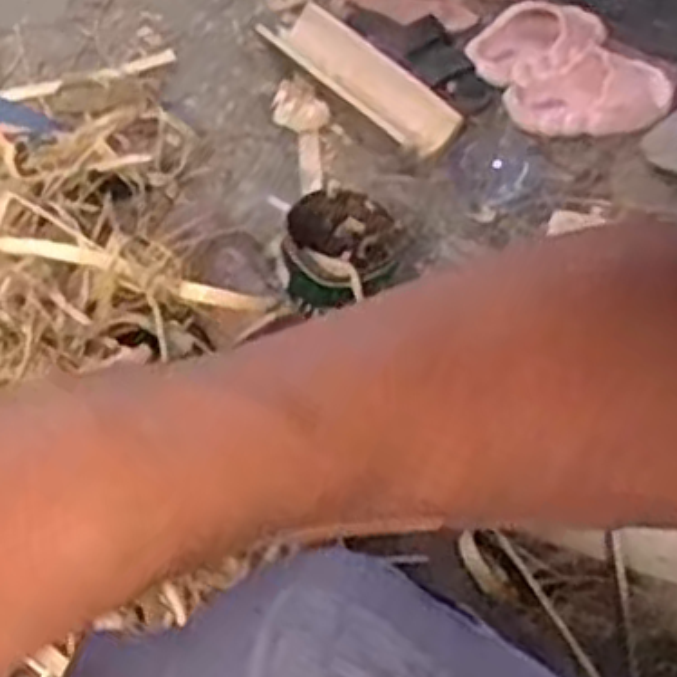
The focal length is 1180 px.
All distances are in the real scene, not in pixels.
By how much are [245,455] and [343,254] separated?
29.99 inches

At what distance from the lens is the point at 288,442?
0.232m

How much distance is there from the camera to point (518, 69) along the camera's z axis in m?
1.231

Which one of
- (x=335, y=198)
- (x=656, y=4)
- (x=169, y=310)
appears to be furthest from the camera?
(x=656, y=4)

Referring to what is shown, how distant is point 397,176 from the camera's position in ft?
3.793

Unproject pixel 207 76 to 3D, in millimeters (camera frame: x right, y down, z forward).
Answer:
(-137, -274, 1212)

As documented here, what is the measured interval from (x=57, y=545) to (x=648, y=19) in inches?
50.35

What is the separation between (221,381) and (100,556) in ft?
0.142

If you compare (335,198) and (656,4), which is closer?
(335,198)

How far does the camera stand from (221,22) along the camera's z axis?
1.259 meters

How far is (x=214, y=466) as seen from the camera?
223 mm

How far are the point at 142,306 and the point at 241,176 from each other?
0.930ft

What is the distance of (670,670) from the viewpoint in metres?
0.851

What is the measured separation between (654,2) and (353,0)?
342 millimetres

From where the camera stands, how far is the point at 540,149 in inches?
47.38

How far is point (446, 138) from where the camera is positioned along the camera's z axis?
3.874 feet

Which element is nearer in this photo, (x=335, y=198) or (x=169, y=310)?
(x=169, y=310)

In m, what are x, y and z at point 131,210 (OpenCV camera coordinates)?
(-0.186, -0.114, 1.045)

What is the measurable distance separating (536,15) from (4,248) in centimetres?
68.5

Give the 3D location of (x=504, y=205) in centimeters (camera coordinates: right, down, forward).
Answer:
(15.9, -13.0, 116.1)

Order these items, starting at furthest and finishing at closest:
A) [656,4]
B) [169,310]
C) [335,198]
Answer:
[656,4] → [335,198] → [169,310]

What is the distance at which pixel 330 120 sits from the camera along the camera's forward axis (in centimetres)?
118.7
